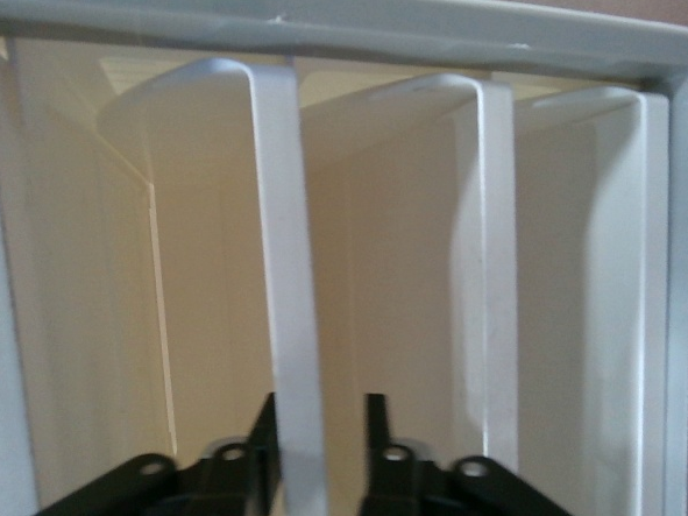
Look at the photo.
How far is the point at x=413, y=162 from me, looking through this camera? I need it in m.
0.181 m or so.

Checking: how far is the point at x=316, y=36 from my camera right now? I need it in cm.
Depth: 11.3 cm.

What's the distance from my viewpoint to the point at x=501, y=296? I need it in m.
The depth is 0.141 m.

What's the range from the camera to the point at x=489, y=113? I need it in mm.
Looks like 135 mm.

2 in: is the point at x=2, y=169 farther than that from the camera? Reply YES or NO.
YES

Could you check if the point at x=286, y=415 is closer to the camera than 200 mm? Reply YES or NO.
YES

